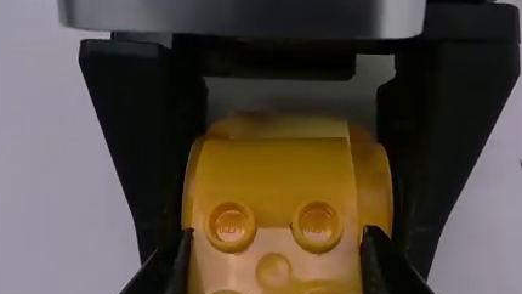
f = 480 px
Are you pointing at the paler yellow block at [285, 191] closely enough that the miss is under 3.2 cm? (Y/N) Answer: Y.
